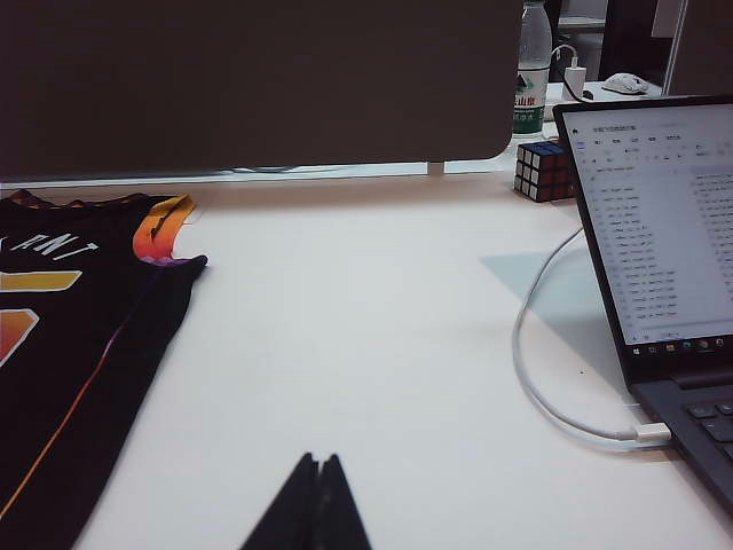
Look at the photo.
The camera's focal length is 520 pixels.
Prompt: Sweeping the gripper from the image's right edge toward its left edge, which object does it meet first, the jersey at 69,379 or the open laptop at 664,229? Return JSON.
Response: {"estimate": "the open laptop"}

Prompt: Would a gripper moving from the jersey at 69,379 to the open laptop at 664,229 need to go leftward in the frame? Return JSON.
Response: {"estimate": "no"}

